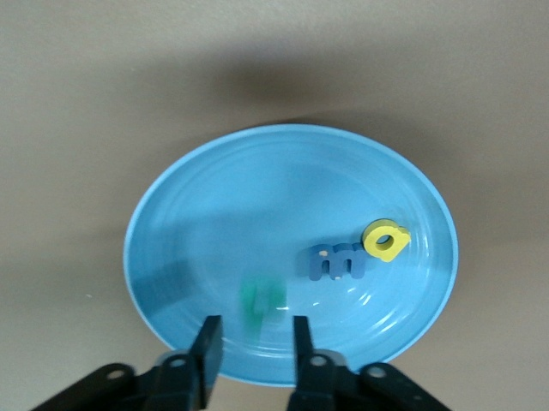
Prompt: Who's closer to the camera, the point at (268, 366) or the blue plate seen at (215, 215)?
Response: the blue plate seen at (215, 215)

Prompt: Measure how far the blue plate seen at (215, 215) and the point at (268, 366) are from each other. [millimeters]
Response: 126 millimeters

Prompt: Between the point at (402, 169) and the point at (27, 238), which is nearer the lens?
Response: the point at (402, 169)

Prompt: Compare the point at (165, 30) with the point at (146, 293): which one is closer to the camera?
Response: the point at (165, 30)

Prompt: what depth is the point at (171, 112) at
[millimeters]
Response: 178 millimeters

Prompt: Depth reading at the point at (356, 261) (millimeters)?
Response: 208 millimeters

